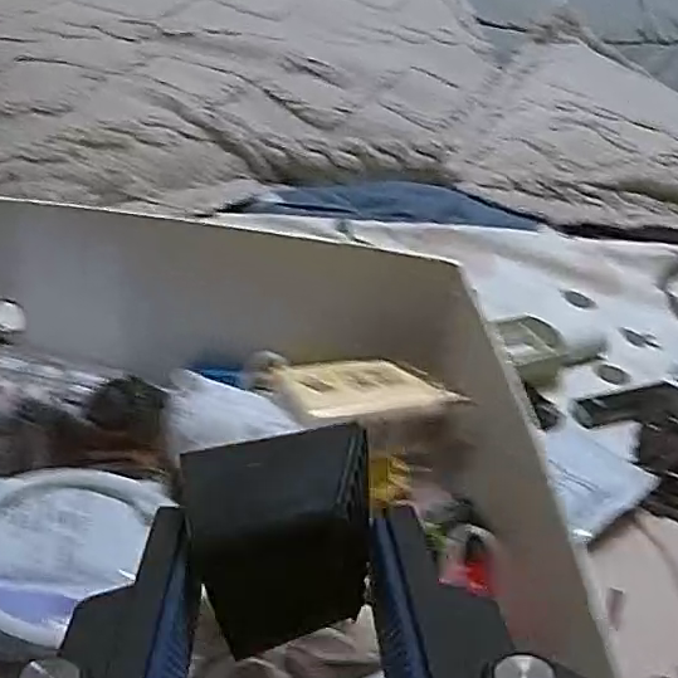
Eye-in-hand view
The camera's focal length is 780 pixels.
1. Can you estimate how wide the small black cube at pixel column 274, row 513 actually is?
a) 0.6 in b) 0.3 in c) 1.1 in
c) 1.1 in
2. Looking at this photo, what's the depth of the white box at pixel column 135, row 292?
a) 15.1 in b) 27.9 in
a) 15.1 in
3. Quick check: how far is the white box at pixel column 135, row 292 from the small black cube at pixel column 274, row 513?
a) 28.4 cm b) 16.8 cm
a) 28.4 cm
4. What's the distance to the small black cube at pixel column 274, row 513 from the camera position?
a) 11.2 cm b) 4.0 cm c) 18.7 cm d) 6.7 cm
a) 11.2 cm
